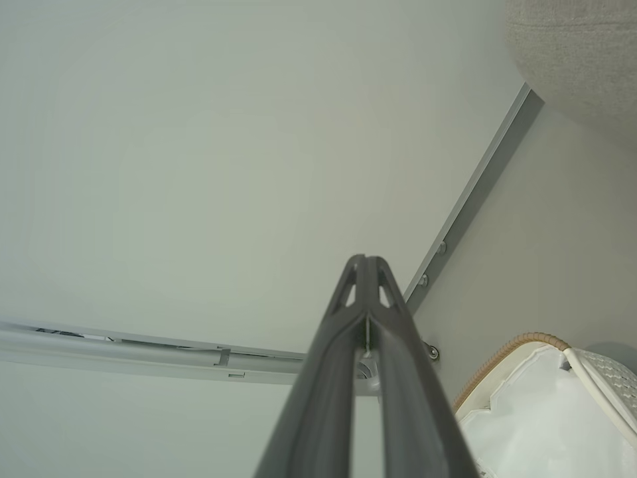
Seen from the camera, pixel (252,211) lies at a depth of 26.9 in.
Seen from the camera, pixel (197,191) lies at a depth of 25.5 in.
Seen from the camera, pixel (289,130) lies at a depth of 23.7 in.
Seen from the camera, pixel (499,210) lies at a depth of 26.0 in.
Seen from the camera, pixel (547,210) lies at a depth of 21.5 in.
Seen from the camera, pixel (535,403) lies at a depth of 16.6 in.
